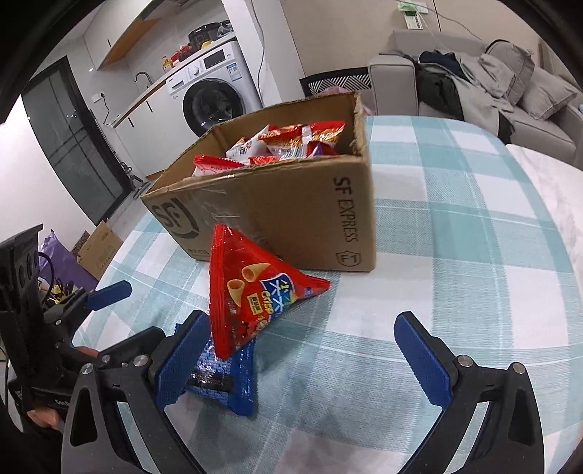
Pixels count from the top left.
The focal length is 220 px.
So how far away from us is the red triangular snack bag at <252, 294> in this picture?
Around 14.3 centimetres.
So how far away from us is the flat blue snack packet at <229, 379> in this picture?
Around 13.4 centimetres.
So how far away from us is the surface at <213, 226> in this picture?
Around 17.8 centimetres.
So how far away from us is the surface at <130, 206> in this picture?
Around 195.5 centimetres.
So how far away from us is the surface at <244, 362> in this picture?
Around 14.7 centimetres.
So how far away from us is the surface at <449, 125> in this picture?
Around 31.7 centimetres.
